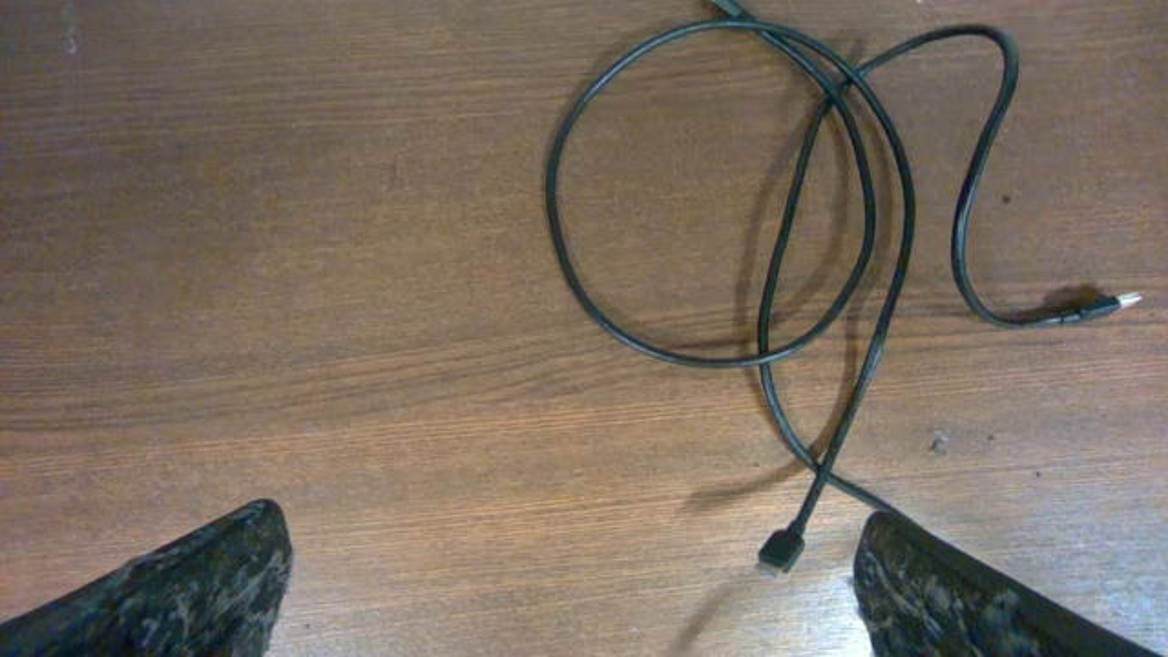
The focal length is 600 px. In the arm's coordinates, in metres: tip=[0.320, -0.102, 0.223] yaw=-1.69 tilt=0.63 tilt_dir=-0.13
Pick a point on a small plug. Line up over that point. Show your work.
Small plug: pixel (780, 553)
Where the gripper would land: (580, 465)
Offset right in the picture: about 0.107 m
Offset up in the picture: about -0.046 m
Picture right, in the arm's axes = (cos(yaw), sin(yaw)) = (cos(-1.69), sin(-1.69)) = (-0.119, -0.993)
Picture up, in the arm's axes = (-sin(yaw), cos(yaw)) = (0.993, -0.119)
Move = offset right * picture right + offset up * picture up = 0.107 * (-0.119, -0.993) + (-0.046) * (0.993, -0.119) = (-0.058, -0.101) m
New position = tip + move = (0.320, -0.102) + (-0.058, -0.101) = (0.262, -0.203) m
Length of the move = sqrt((-0.058)^2 + (-0.101)^2) = 0.116 m
Lined up already (within 0.02 m)? 0.116 >= 0.02, so no
